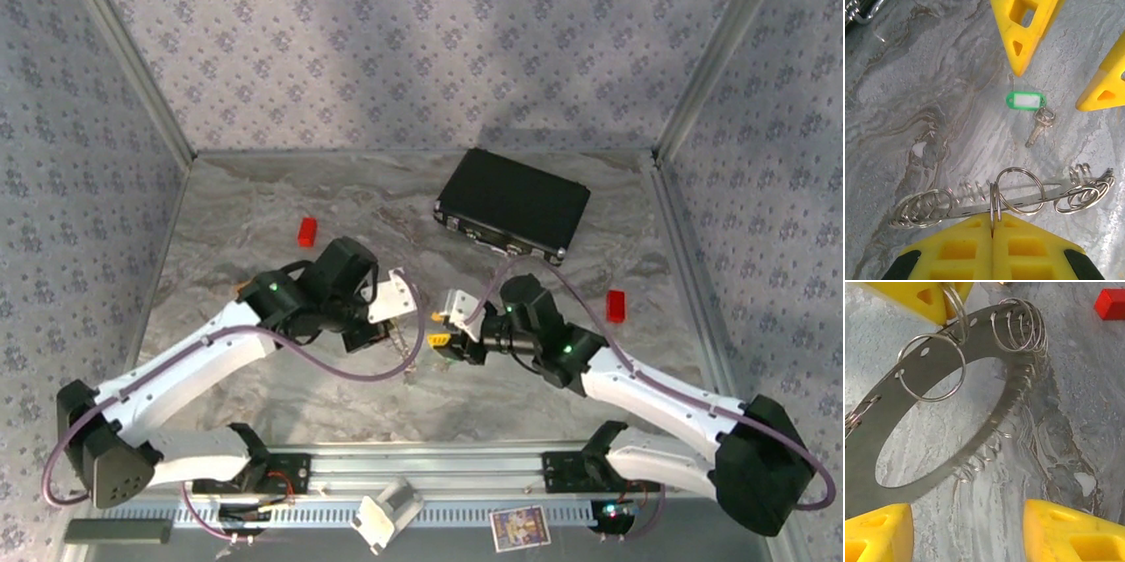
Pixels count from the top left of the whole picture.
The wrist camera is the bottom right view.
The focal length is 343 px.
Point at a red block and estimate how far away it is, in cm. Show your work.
Pixel: (1123, 303)
Endpoints: (1123, 288), (1123, 320)
Size in the image = 320 - 288 = 32 px
True size ~ 4.0 cm
Distance = focal length * true size / size in the image = 343 * 4.0 / 32 = 42.9 cm
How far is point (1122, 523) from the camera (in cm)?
27.4
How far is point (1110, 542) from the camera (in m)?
0.071
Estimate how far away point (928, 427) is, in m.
0.311
